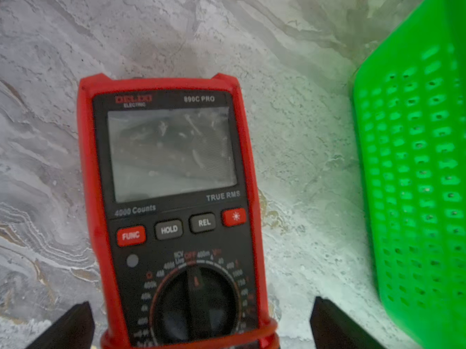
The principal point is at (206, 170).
Relative to the point where the closed fingertips meet, find the position of the multimeter along the camera axes x right, y down, z forward. Give the answer in cm.

(-1.3, -4.4, 0.7)

